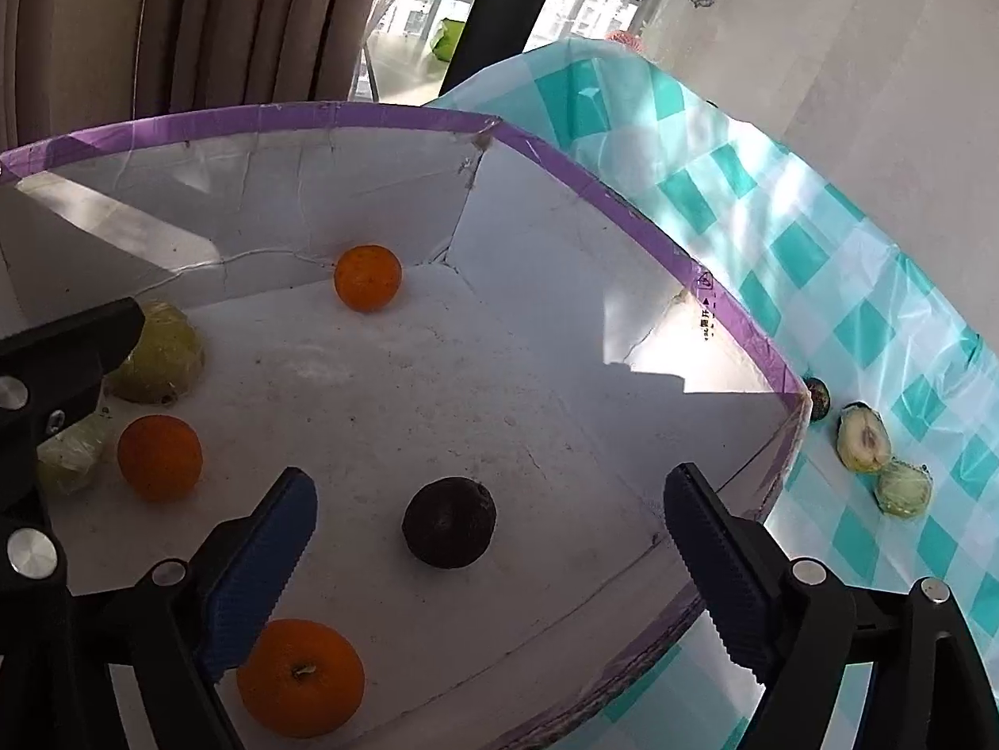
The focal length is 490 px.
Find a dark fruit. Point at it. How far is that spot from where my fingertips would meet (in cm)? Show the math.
Where the fingertips would meet: at (498, 478), depth ≈ 12.9 cm
Dark fruit: at (449, 521), depth ≈ 18.4 cm
Ahead = object depth - fingertip depth = 18.4 - 12.9 = 5.5 cm
Right of the fingertips ≈ -1.9 cm
Down from the fingertips ≈ 3.4 cm
Straight-line distance = √(ahead² + right² + down²) = √(5.5² + (-1.9)² + 3.4²) = 6.7 cm
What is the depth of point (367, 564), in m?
0.185
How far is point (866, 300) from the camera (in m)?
0.402
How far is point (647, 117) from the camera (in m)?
0.343
